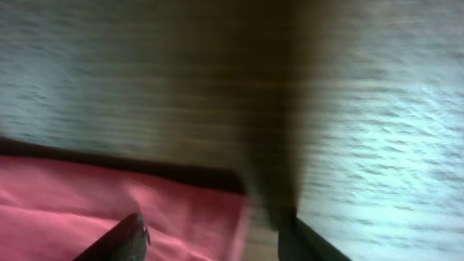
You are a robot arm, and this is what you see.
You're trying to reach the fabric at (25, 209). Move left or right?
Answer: Left
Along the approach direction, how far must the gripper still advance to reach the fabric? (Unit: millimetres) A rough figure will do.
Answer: 14 millimeters
